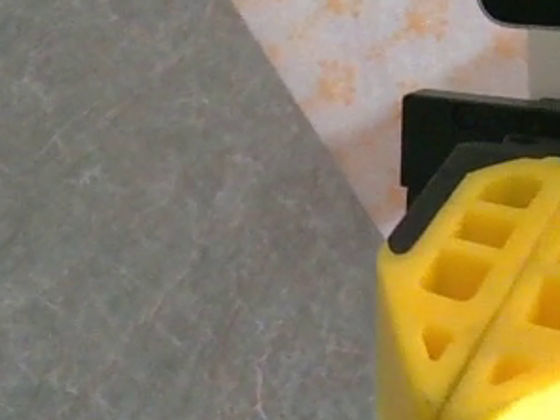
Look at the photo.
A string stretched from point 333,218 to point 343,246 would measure 3 cm.
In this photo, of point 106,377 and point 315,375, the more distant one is point 315,375.
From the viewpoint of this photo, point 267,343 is 54 cm away.
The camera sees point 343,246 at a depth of 71 cm.
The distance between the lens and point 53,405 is 38 cm.
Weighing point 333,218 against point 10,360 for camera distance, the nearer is point 10,360.
